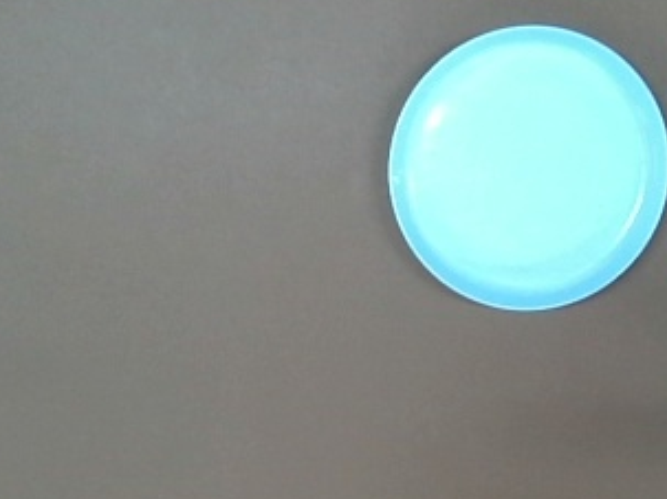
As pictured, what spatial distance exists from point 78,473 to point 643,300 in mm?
448

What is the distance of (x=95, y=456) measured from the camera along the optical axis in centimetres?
66.6

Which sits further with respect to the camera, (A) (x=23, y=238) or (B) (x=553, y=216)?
(A) (x=23, y=238)

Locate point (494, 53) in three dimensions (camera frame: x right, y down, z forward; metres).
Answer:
(0.106, -0.128, 0.572)

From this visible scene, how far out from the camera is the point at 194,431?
0.649 meters

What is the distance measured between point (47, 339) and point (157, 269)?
10.4cm

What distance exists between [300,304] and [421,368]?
99mm

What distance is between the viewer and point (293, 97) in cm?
61.0

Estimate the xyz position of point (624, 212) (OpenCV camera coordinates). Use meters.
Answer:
(0.197, -0.026, 0.568)

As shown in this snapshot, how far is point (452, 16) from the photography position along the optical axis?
1.919 feet

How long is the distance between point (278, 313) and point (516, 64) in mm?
239

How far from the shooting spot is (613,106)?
56.3 centimetres

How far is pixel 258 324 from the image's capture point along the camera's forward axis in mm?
631

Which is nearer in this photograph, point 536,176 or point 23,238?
point 536,176

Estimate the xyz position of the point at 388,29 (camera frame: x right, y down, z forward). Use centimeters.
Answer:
(3.8, -14.6, 59.4)

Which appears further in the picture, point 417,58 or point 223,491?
point 223,491

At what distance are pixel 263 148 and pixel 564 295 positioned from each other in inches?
9.17

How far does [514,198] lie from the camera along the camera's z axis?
583mm

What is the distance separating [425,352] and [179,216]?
0.661 feet

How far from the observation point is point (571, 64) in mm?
564

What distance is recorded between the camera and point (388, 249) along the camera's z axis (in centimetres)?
60.9
